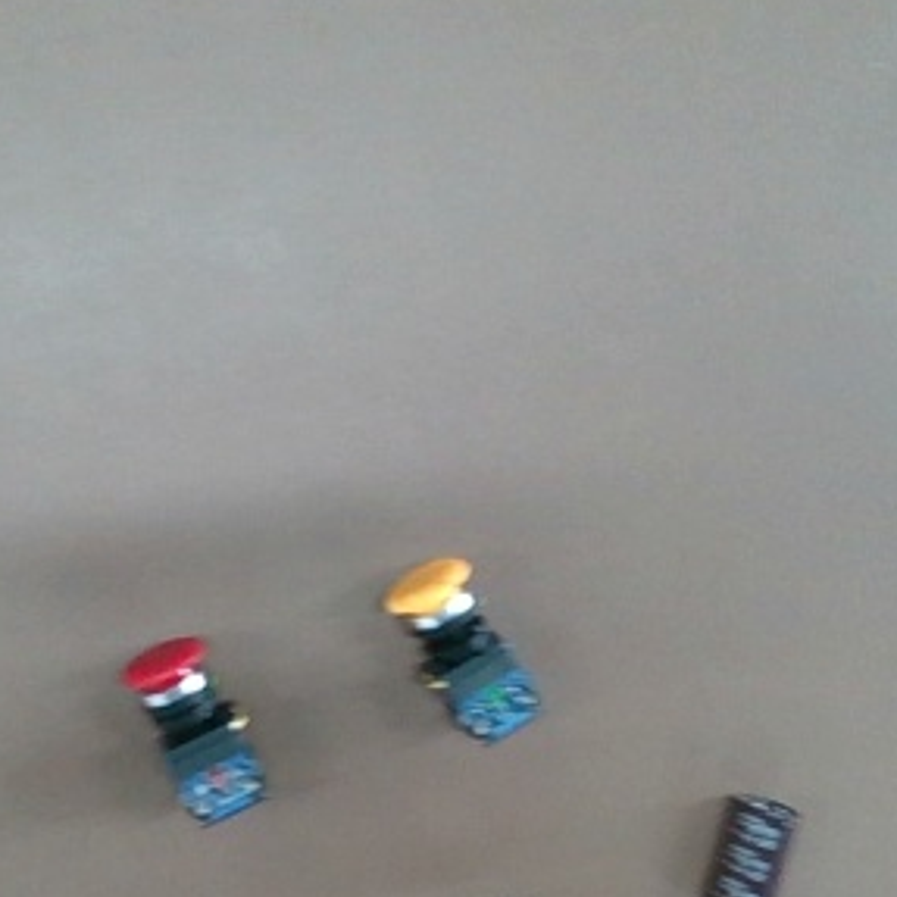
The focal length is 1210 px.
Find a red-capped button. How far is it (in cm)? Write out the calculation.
Position in the image: (164, 664)
Edge pixels: (133, 686), (200, 641)
Apparent span = √((200 - 133)² + (686 - 641)²) = 81 px
Real span ≈ 3.6 cm
Depth = focal length × real span / apparent span = 1210 × 3.6 / 81 = 53.8 cm
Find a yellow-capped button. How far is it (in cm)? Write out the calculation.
Position in the image: (435, 579)
Edge pixels: (401, 614), (454, 561)
Apparent span = √((454 - 401)² + (614 - 561)²) = 75 px
Real span ≈ 3.3 cm
Depth = focal length × real span / apparent span = 1210 × 3.3 / 75 = 53.2 cm
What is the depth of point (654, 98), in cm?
52.1
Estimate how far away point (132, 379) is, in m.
0.52
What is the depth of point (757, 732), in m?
0.58
